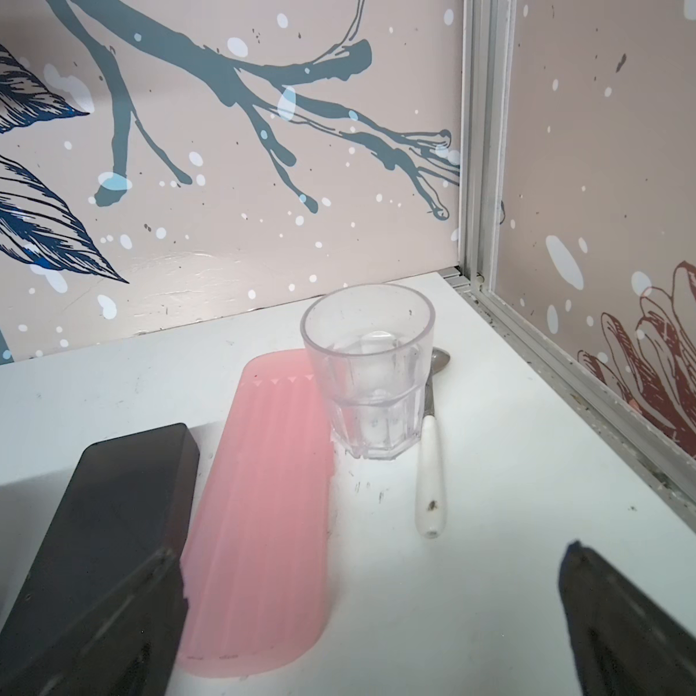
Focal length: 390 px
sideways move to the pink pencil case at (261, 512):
Left: 6.9cm.
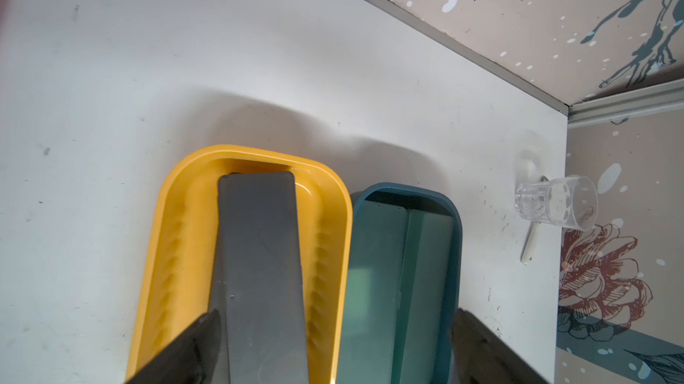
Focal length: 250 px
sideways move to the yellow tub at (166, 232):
Left: 13.6cm.
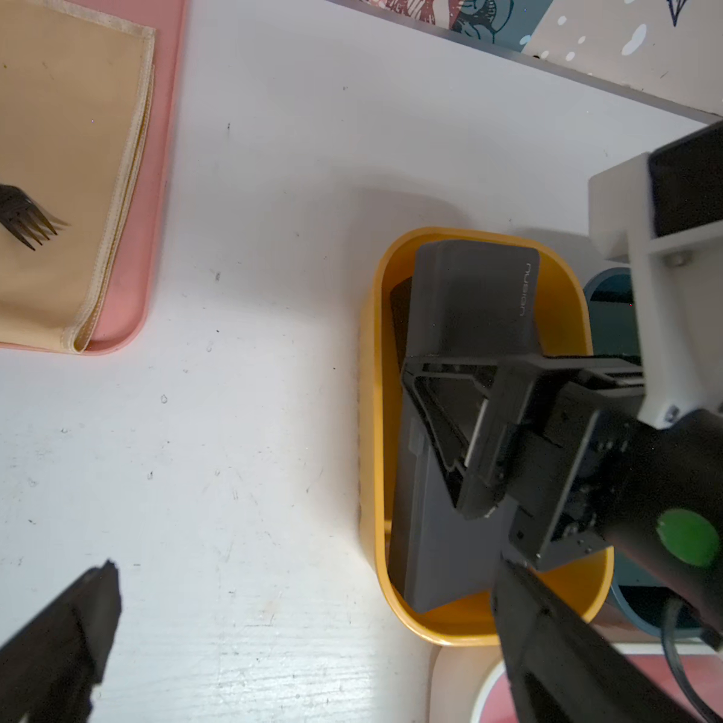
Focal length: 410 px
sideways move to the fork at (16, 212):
Left: 19.4cm.
